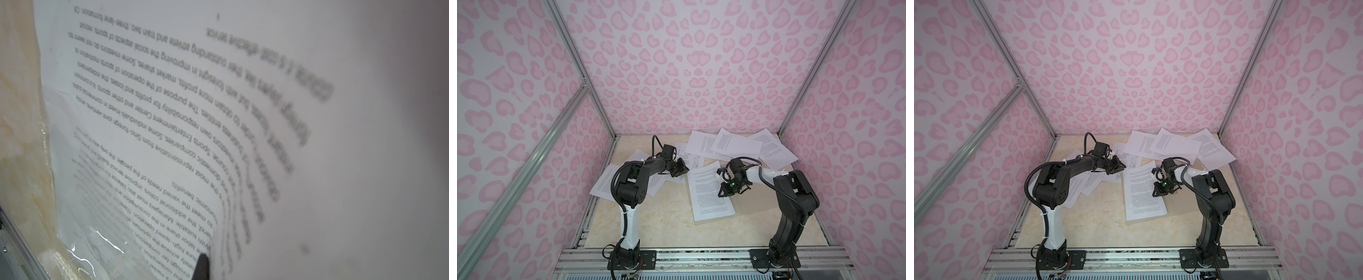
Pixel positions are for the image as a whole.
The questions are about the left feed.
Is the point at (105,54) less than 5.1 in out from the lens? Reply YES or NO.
YES
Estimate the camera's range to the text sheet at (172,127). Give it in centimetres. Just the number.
9.0
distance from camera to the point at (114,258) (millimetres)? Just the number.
138
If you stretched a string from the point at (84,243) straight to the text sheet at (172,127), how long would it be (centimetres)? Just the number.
14.6
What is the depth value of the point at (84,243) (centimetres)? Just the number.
15.7
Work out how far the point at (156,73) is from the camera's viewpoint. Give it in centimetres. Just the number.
8.6
